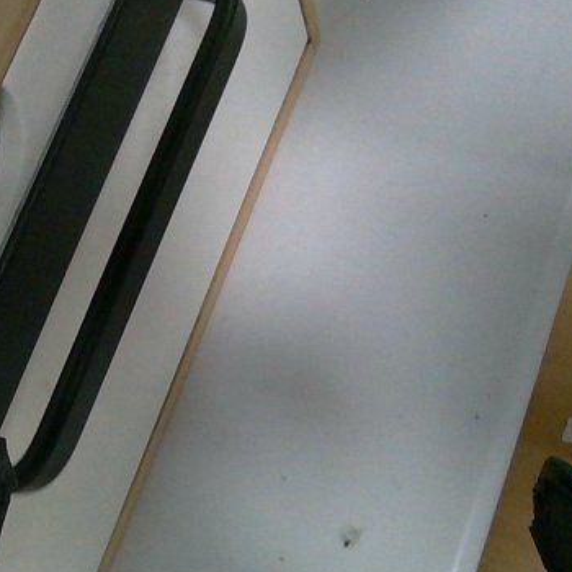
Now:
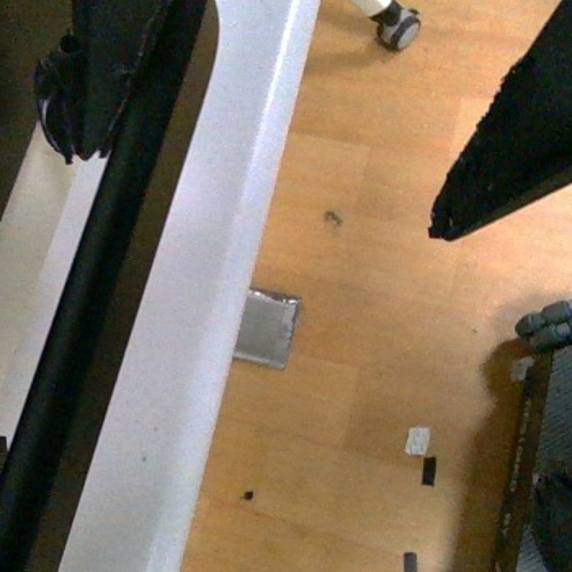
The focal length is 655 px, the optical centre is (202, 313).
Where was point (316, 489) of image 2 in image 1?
hidden
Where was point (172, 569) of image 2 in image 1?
[485, 515]
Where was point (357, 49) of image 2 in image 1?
hidden
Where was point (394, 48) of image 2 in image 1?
out of view
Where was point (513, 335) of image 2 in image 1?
out of view
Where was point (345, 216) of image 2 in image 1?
hidden
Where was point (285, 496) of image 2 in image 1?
hidden
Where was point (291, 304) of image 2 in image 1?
hidden
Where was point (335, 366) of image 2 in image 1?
hidden
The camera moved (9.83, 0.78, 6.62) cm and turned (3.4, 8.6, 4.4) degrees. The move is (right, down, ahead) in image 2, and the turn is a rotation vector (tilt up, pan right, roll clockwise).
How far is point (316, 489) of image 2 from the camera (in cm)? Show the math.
Match in image 1: hidden, so can't triangulate
Estimated depth ≈ 90.6 cm
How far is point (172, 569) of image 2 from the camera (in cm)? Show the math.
Match in image 1: (485, 515)
Lens distortion: small
Corrected for the turn = (485, 515) rotated by (-3.4, -8.6, -4.4) degrees = (394, 528)
Shift in x = 394 - 172 = 222 px
Pixels from centre = 394 - 202 = 192 px
Depth = (focal length × move right - pixels from centre × move ahead) / shift = (655 × 9.83 - 192 × 6.62) / 222 = (6438.65 - 1271.04) / 222 = 5167.61 / 222 = 23.3 cm
